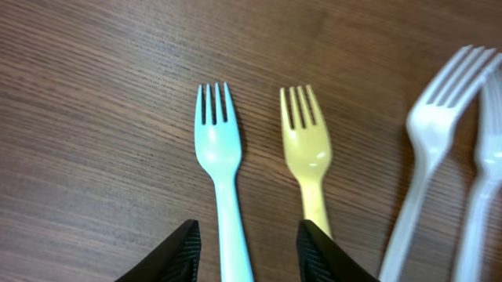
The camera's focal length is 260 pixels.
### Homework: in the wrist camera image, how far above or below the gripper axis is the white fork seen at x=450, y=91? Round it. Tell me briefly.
Nudge it 3 cm up.

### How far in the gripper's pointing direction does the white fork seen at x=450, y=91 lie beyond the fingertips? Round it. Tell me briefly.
Approximately 7 cm.

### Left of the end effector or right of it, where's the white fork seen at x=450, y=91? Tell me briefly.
Looks like right.

